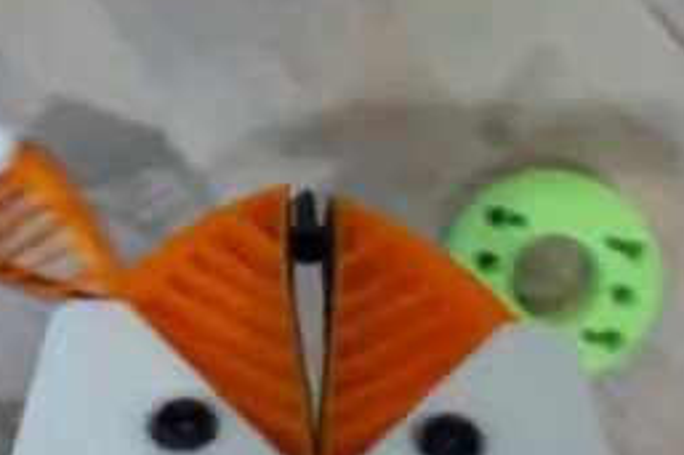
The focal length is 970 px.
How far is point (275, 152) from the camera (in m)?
0.429
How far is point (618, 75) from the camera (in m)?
0.422
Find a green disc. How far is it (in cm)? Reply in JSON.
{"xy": [549, 224], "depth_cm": 40.7}
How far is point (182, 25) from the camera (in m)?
0.427
